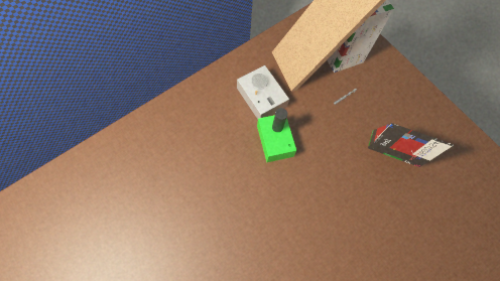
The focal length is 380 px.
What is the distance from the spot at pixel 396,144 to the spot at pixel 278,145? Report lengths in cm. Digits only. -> 20.3
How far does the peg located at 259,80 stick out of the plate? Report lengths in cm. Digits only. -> 0.7
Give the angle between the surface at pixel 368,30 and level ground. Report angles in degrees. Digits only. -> 90
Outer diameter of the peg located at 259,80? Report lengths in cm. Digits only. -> 3.1
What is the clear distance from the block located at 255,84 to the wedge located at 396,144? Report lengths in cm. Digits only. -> 16.8
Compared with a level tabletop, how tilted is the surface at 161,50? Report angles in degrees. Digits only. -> 90
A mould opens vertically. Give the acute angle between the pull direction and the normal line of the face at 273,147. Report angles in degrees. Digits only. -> 0
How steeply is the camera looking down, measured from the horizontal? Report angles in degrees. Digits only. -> 69
